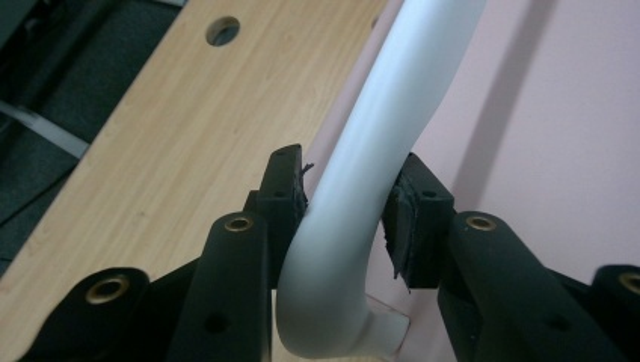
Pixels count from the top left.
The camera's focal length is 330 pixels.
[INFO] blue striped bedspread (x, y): not visible
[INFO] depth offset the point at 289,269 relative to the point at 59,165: -1210mm
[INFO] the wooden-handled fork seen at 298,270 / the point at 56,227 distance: not in frame
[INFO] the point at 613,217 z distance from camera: 171mm
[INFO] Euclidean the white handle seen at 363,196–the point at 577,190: 161mm
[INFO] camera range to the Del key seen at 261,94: Del key not found
